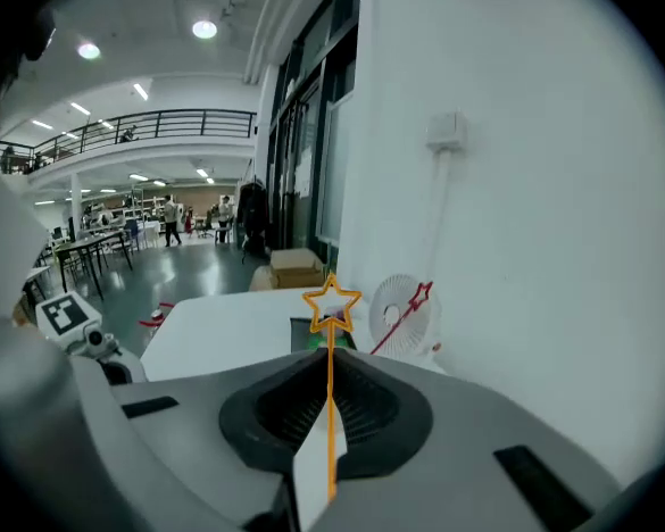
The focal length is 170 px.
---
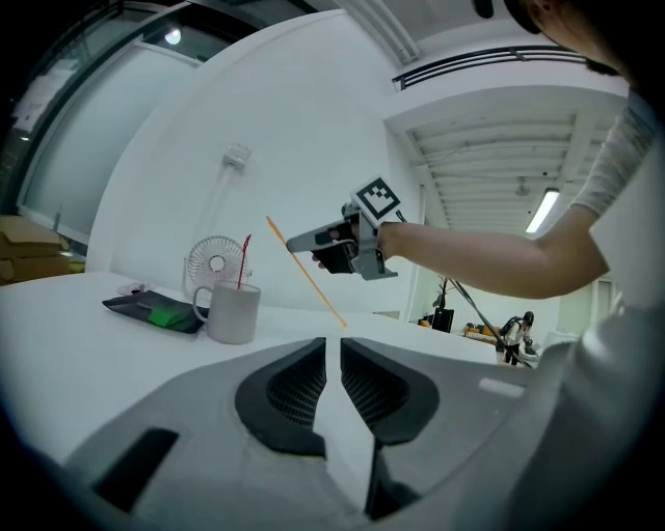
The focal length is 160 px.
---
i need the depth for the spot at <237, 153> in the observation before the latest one about 12.4 ft
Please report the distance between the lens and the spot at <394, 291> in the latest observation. about 4.7 ft
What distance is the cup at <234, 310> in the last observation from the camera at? about 0.7 ft
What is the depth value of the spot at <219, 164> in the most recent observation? about 1.4 ft
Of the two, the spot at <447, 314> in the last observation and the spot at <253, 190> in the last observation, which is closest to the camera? the spot at <253, 190> in the last observation
